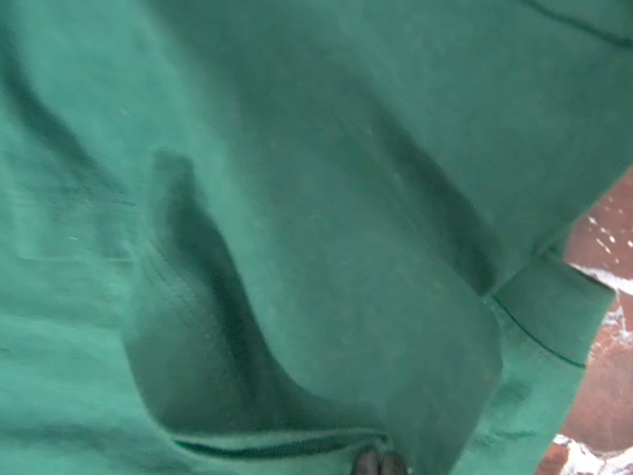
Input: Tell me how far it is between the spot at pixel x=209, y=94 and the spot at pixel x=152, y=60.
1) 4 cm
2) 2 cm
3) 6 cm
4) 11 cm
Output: 2) 2 cm
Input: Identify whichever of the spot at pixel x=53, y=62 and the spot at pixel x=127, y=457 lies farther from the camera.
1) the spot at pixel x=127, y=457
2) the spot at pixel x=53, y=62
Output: 1) the spot at pixel x=127, y=457
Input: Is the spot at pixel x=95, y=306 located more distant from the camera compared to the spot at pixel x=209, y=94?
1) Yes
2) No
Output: 1) Yes
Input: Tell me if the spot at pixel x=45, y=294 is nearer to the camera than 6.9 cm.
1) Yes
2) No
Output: 2) No
